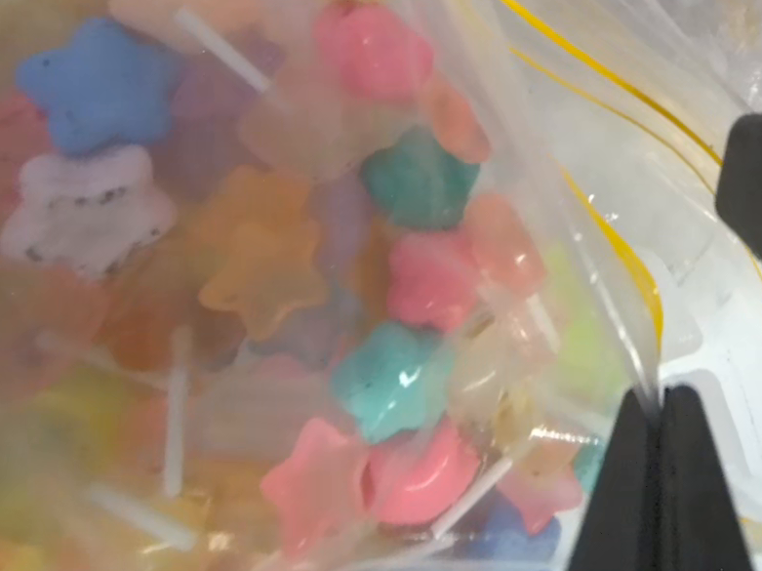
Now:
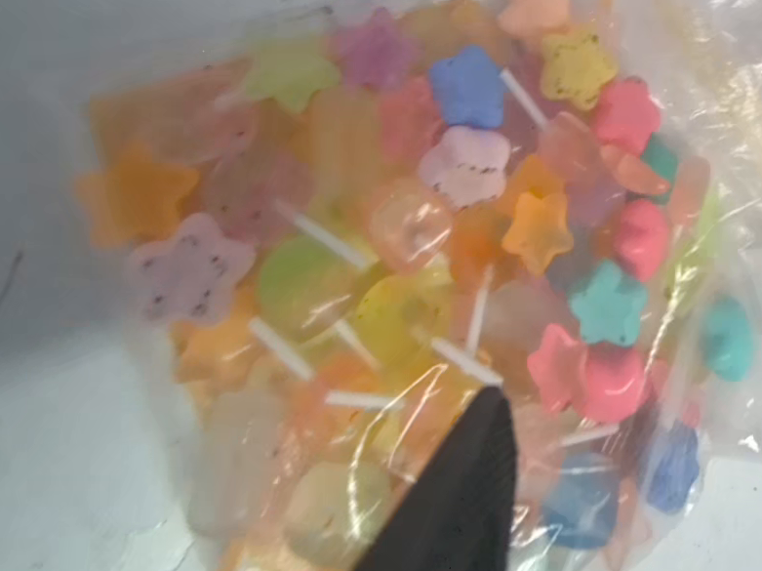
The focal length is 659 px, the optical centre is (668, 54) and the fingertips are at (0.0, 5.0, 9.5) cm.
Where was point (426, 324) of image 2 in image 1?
[76, 464]
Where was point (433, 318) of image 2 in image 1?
[88, 452]
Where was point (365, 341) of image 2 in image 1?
out of view
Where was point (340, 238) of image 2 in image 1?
out of view
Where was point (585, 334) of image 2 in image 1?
[361, 426]
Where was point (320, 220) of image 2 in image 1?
out of view
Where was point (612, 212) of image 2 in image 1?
[388, 224]
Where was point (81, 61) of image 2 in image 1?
out of view
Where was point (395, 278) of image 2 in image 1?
[8, 406]
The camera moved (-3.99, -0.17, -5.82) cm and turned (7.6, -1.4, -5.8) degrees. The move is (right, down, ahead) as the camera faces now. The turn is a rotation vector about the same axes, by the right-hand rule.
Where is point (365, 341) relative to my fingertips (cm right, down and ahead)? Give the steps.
In image 1: out of view, so can't triangulate
Depth ~ 16.7 cm
Right of the camera ~ -7.7 cm
Down from the camera ~ 6.8 cm
From the fingertips = (right, down, depth) - fingertips = (-7.7, 6.8, 16.7) - (0.0, 5.0, 9.5) = (-7.7, 1.8, 7.2) cm
Between the fingers? no
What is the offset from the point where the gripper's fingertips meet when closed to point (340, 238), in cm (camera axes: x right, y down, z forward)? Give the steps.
In image 1: out of view, so can't triangulate
Depth ~ 16.8 cm
Right of the camera ~ -8.3 cm
Down from the camera ~ 4.4 cm
From the fingertips = (right, down, depth) - fingertips = (-8.3, 4.4, 16.8) - (0.0, 5.0, 9.5) = (-8.3, -0.6, 7.3) cm
Between the fingers? no
